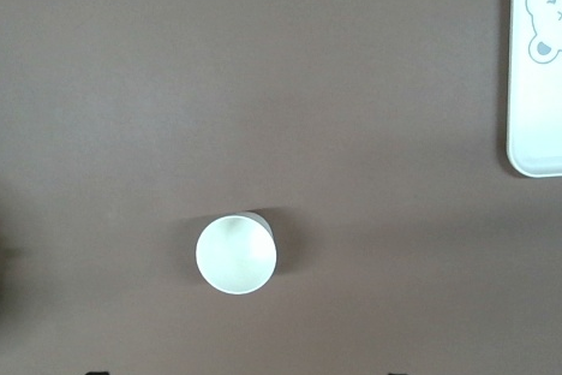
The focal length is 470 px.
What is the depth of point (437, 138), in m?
0.498
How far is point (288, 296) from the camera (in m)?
0.538
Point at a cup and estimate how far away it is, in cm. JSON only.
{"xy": [234, 246], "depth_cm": 48.7}
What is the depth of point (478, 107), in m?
0.491
